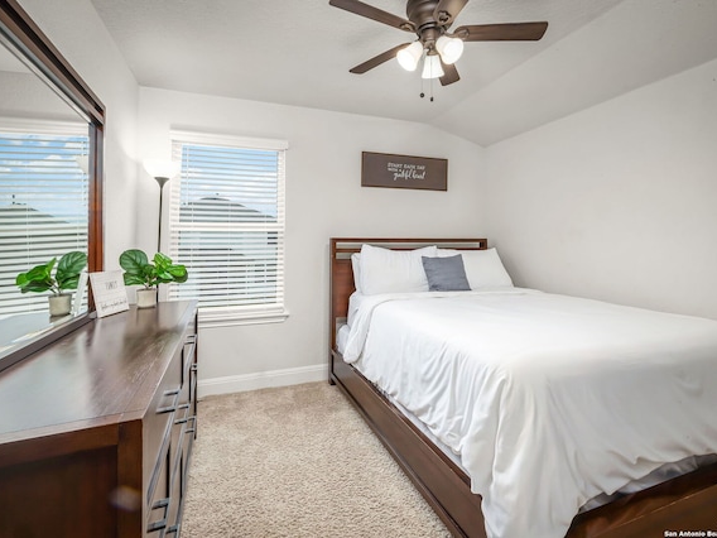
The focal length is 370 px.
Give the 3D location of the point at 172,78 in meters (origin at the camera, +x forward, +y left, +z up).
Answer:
(2.75, 1.36, 1.40)

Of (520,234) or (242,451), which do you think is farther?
(520,234)

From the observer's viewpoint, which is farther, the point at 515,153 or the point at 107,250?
the point at 515,153

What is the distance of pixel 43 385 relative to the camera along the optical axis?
2.97 ft

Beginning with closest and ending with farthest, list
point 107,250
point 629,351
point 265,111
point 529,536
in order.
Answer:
1. point 529,536
2. point 629,351
3. point 107,250
4. point 265,111

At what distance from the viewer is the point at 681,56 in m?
2.10

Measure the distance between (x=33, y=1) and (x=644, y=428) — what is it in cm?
262

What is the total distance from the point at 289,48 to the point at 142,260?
5.14 ft

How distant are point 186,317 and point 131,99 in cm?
183

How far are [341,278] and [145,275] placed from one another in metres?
1.54

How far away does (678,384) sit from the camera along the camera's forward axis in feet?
4.54

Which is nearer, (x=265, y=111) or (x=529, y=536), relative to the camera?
(x=529, y=536)

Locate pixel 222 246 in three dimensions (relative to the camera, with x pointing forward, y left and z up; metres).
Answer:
(3.12, 1.13, 0.19)

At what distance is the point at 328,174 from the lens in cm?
334

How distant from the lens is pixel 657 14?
6.04 ft

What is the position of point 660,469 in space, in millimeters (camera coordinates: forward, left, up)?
(1377, -1154, -763)

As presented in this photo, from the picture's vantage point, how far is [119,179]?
7.77 ft

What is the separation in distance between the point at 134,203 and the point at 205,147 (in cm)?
70

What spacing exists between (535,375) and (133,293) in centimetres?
260

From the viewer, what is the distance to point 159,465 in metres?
1.04

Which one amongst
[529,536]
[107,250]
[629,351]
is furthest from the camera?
[107,250]

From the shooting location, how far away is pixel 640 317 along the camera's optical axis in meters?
1.94

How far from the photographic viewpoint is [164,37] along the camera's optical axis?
2.23m
